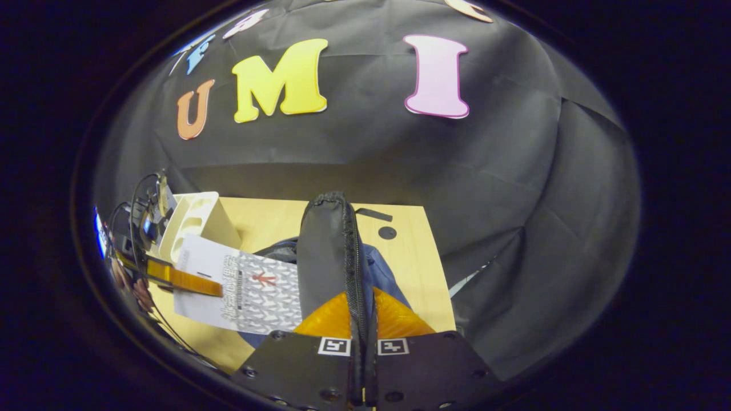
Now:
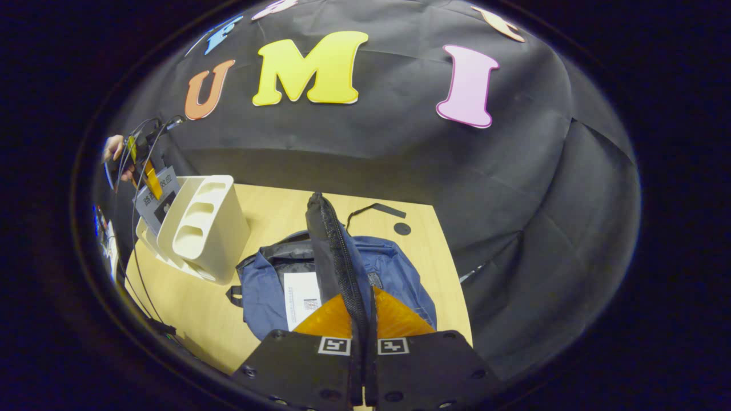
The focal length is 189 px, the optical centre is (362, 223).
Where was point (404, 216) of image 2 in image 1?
[391, 219]
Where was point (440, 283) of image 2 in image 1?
[423, 288]
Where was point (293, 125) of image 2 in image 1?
[272, 138]
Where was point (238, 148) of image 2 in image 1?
[228, 163]
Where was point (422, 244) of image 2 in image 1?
[408, 247]
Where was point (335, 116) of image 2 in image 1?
[308, 125]
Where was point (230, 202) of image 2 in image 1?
[218, 215]
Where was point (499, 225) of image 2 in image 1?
[498, 221]
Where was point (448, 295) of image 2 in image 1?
[431, 300]
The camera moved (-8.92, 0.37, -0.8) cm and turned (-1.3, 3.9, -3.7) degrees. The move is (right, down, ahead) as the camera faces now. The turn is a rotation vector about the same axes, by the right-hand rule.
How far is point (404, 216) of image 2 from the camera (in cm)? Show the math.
Same point in image 1: (391, 219)
Lens distortion: small
Corrected for the turn = (391, 219) rotated by (1.3, -3.9, 3.7) degrees = (378, 216)
Parallax in x = 378 − 404 = -26 px
Pixels from centre = 378 − 362 = 16 px
Depth = (focal length × move right − pixels from centre × move ahead) ÷ parallax = (189 × (-8.92) − 16 × (-0.8)) ÷ (-26) = (-1685.88 − (-12.8)) ÷ (-26) = -1673.08 ÷ (-26) = 64.3 cm
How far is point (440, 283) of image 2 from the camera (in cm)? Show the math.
Same point in image 1: (423, 288)
Lens distortion: too large to triangulate
Estimated depth ≈ 43.2 cm
